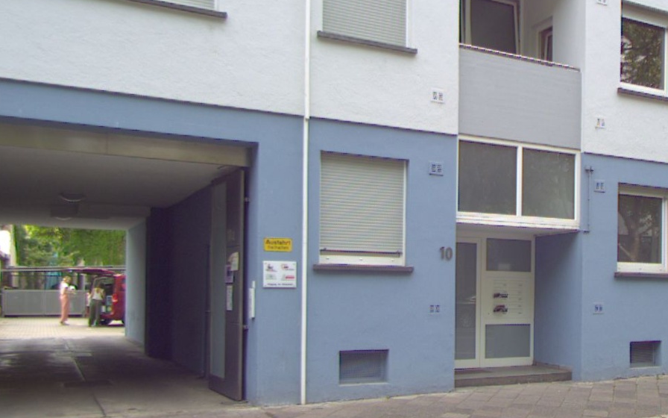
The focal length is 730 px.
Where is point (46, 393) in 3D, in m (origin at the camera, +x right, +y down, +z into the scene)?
(-3.41, 2.15, 9.29)

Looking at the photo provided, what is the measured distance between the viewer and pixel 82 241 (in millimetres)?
49318

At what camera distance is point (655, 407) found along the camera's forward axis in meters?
8.26

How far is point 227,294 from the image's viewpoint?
938 centimetres

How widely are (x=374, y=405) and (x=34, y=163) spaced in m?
5.72

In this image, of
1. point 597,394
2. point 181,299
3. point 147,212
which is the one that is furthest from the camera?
point 147,212

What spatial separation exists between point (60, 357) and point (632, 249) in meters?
10.5

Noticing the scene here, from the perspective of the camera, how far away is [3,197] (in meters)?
15.1

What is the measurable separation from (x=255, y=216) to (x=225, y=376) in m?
2.07

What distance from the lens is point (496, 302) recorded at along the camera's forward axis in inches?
447

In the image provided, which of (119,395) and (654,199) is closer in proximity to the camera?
(119,395)

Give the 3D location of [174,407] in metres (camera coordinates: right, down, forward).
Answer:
(-1.73, 2.09, 8.25)

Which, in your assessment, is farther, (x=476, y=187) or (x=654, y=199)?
(x=654, y=199)

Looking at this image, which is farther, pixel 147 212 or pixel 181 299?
pixel 147 212

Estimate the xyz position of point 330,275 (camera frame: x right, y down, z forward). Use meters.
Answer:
(-0.03, 0.80, 9.24)

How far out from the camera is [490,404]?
8.38m

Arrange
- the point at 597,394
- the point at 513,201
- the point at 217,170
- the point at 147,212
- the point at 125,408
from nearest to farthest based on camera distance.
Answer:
1. the point at 125,408
2. the point at 597,394
3. the point at 217,170
4. the point at 513,201
5. the point at 147,212

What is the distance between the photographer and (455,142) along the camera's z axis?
1028 centimetres

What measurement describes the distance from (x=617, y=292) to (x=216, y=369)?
6.09 m

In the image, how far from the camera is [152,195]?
14.2 metres

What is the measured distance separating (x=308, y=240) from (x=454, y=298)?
3189mm

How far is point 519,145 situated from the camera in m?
10.6

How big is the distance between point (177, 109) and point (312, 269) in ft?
7.67
